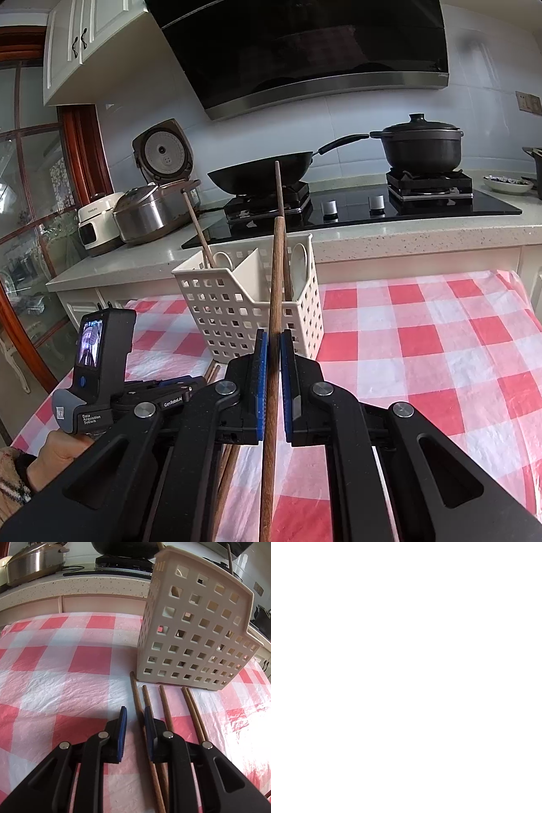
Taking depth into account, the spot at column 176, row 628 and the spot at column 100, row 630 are 16.7 centimeters apart.
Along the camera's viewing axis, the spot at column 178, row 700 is 15.6 centimeters out.
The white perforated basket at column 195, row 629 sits 10.2 centimeters from the camera.
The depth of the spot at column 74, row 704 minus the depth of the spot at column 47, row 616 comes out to -11.8 centimeters.
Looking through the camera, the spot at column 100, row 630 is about 22.7 centimeters away.
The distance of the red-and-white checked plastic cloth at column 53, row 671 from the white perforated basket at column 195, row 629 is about 17.6 centimeters.
